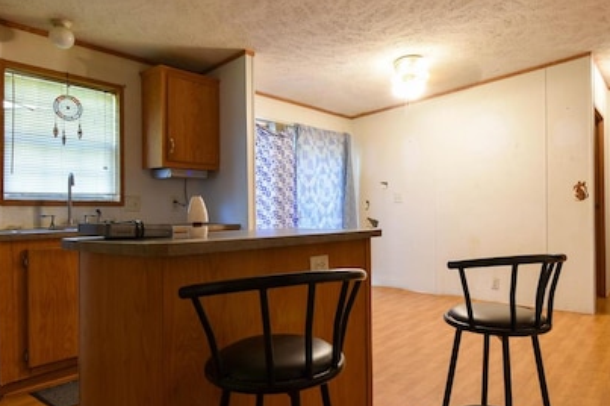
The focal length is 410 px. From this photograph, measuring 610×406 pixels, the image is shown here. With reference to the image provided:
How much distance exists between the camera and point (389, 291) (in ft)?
16.2

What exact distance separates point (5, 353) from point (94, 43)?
7.54ft

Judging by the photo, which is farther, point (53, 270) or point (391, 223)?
point (391, 223)

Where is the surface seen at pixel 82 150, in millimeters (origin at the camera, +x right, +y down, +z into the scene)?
(-1727, -405, 3353)

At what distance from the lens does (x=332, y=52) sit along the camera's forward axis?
3.57 metres

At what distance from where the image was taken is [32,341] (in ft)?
8.11

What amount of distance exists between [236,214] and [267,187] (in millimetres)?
1022

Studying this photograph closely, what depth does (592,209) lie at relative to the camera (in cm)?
347

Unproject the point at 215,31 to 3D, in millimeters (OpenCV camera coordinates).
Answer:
(-657, -1291, 3157)

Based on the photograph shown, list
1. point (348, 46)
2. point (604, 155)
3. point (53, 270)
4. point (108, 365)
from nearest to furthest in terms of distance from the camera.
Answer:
1. point (108, 365)
2. point (53, 270)
3. point (348, 46)
4. point (604, 155)

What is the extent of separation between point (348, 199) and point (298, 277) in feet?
14.9

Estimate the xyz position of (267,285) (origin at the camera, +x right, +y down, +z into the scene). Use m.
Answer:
(-0.08, 0.19, 0.95)

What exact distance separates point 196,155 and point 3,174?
132cm

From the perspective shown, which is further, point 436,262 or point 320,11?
point 436,262

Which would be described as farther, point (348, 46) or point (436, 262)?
point (436, 262)

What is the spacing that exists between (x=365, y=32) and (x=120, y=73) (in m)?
2.06

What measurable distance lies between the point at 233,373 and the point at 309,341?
21 centimetres

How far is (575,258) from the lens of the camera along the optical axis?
11.7 ft

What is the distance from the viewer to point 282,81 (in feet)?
14.3

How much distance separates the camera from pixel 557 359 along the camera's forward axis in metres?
2.52

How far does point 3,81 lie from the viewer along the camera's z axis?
298 centimetres

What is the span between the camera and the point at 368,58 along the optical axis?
12.1 feet

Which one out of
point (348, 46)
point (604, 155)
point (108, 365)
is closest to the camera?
point (108, 365)
